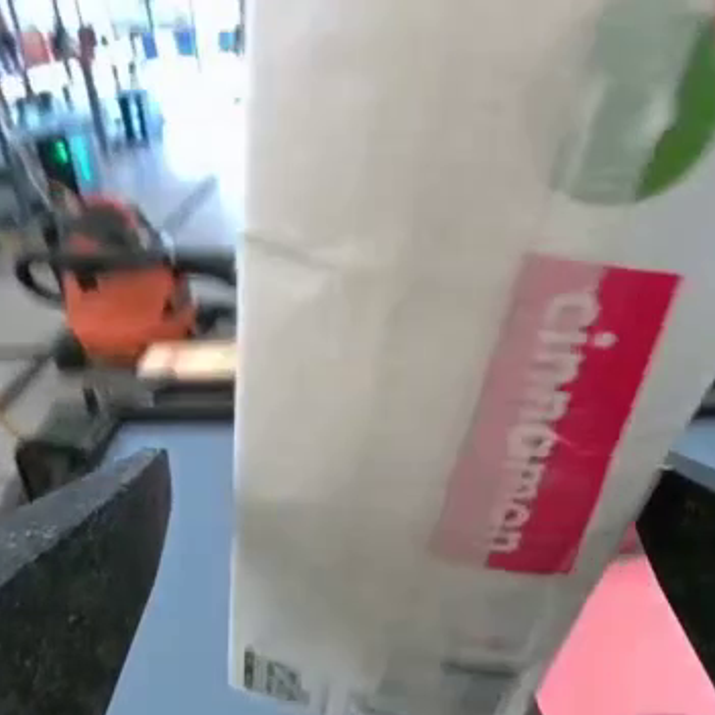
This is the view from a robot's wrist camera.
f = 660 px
the box at pixel (508, 349) camera depth: 3 inches
